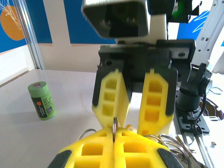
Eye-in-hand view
Relative to my fingers, the green cylinder at (42, 100) is on my left.
From the viewpoint of this photo, the green cylinder at (42, 100) is 37.8 cm away.
